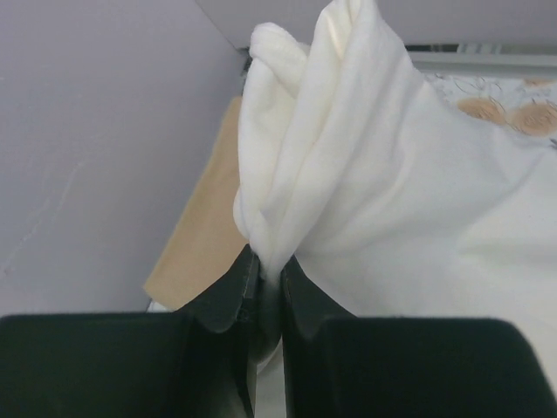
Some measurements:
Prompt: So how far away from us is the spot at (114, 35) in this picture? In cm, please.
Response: 32.8 cm

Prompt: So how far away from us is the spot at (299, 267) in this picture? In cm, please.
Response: 11.4 cm

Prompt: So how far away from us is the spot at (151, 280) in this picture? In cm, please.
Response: 35.1 cm

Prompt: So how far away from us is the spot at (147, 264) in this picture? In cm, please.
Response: 42.2 cm

